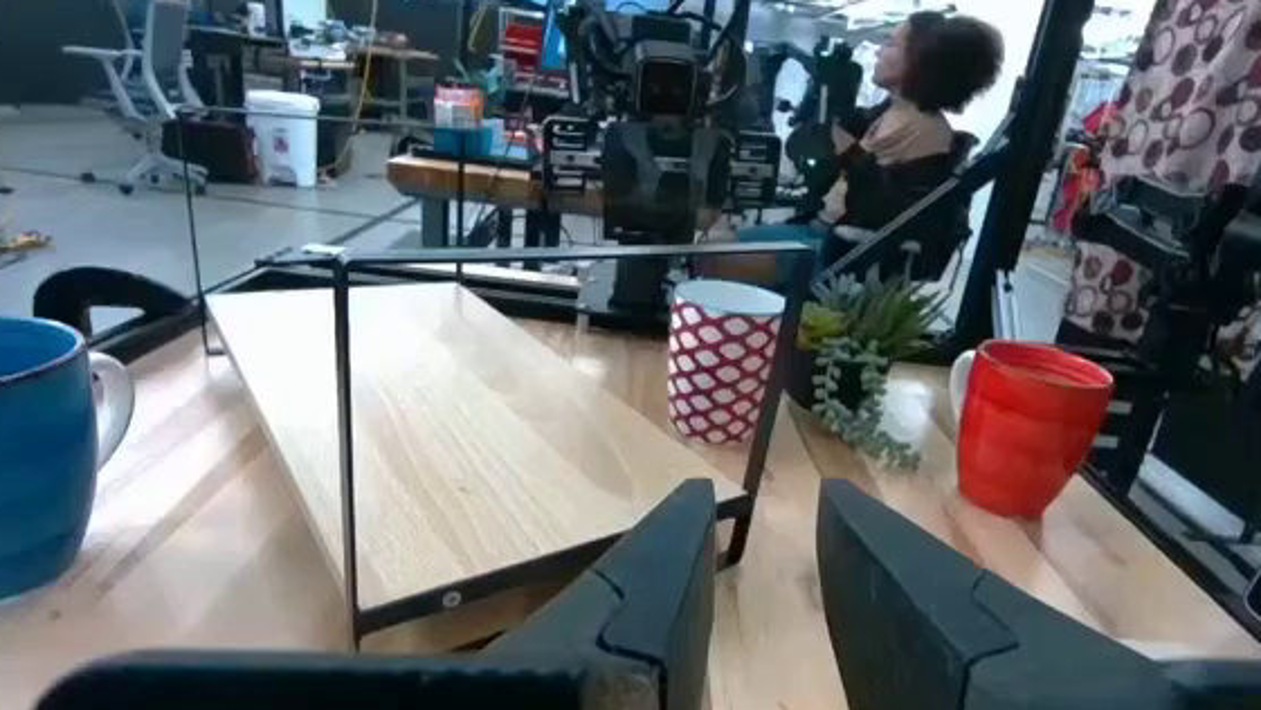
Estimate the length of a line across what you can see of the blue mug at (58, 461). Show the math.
Actual size ≈ 11.3 cm
Edges: (58, 322), (58, 576)
Size in the image = 576 − 322 = 254 px
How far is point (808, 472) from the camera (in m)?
0.516
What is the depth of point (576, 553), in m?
0.329
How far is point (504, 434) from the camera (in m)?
0.413
